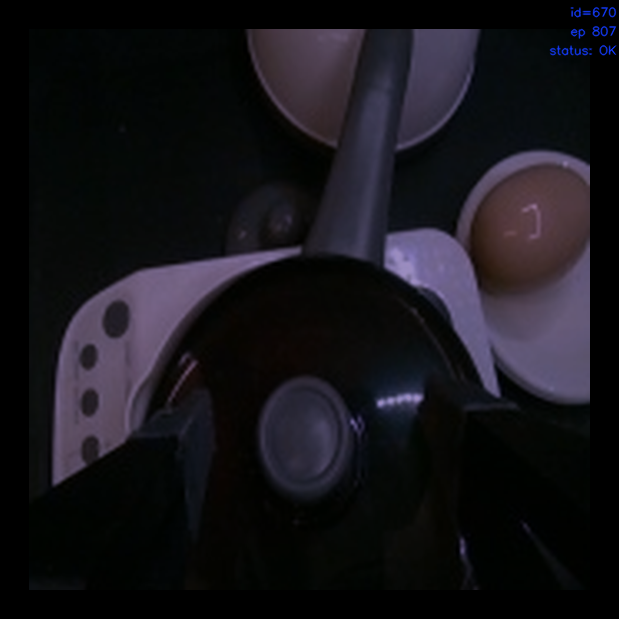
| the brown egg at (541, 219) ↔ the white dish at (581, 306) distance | 55 millimetres |
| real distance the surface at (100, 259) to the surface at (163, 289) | 91 millimetres |
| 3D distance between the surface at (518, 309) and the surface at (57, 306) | 247 millimetres |
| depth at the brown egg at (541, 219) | 253 millimetres |
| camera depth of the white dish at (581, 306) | 282 millimetres |
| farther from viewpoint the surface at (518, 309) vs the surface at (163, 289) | the surface at (518, 309) |
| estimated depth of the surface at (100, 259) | 286 millimetres |
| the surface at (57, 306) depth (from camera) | 278 millimetres |
